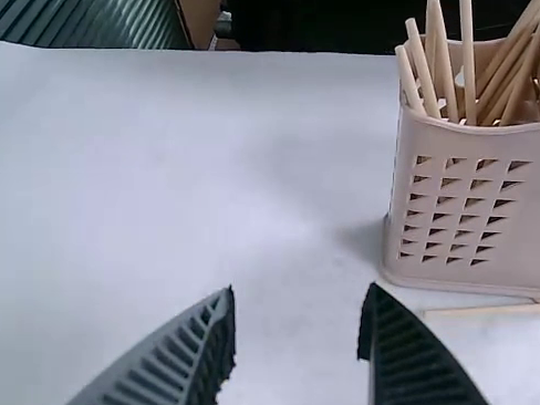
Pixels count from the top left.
Guess how far pixel [298, 133] is from the lens.
[A] 455 mm
[B] 227 mm
[A] 455 mm
Compare pixel [502, 282] with pixel [111, 68]: which one is closer to the camera?
[A] pixel [502, 282]
[B] pixel [111, 68]
[A] pixel [502, 282]
For this image, determine the depth of pixel [414, 404].
[A] 126 mm
[B] 182 mm
[C] 88 mm
[C] 88 mm
How far is pixel [289, 32] from me, looking through this camera?
[A] 1579 mm
[B] 748 mm
[C] 3332 mm
[B] 748 mm
